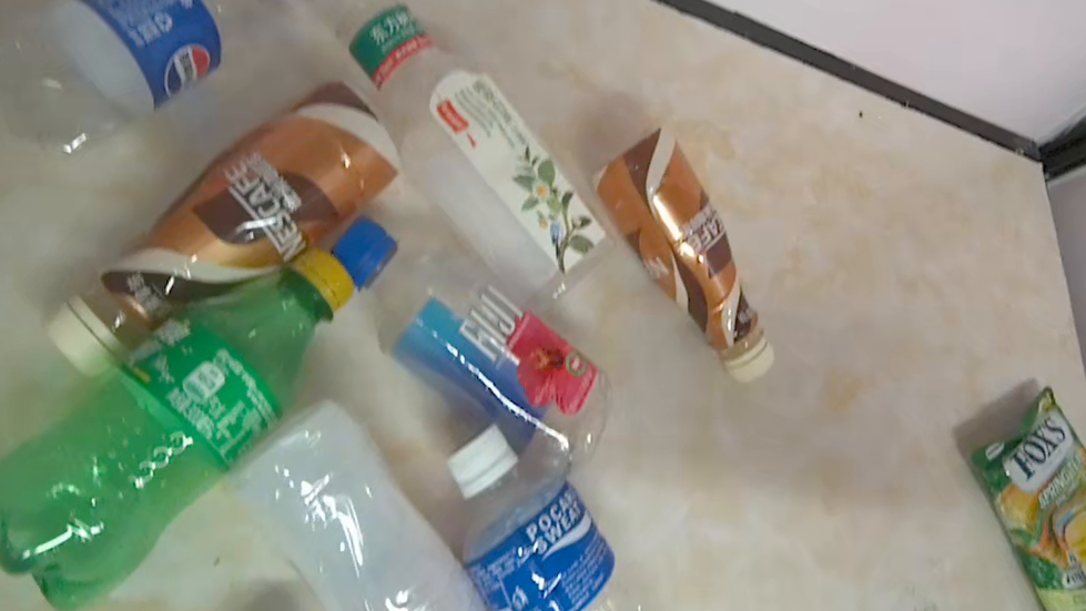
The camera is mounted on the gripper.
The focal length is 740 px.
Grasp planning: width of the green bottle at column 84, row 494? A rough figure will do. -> Around 6cm, I'd say.
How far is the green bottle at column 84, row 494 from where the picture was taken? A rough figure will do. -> Estimated at 28cm.
